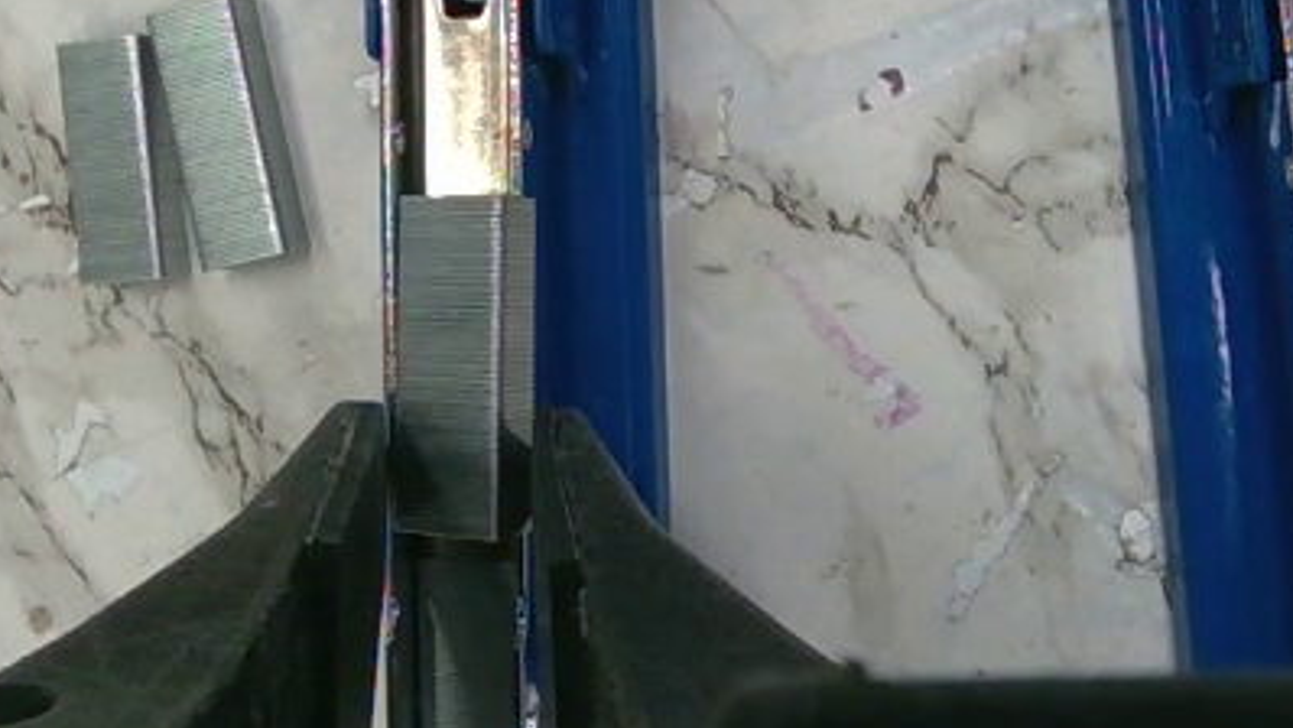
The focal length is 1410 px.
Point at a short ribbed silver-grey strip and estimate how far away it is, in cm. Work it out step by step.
Location: (209, 34)
Edges: (201, 1), (258, 262)
Apparent size = sqrt((258 - 201)^2 + (262 - 1)^2) = 267 px
Physical size ≈ 3.5 cm
Depth = focal length * physical size / apparent size = 1410 * 3.5 / 267 = 18.5 cm
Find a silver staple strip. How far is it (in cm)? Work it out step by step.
Location: (466, 238)
Edges: (459, 537), (467, 196)
Apparent size = sqrt((467 - 459)^2 + (537 - 196)^2) = 341 px
Physical size ≈ 3.6 cm
Depth = focal length * physical size / apparent size = 1410 * 3.6 / 341 = 14.9 cm
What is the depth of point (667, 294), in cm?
17.7
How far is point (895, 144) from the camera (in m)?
0.169
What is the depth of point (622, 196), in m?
0.169
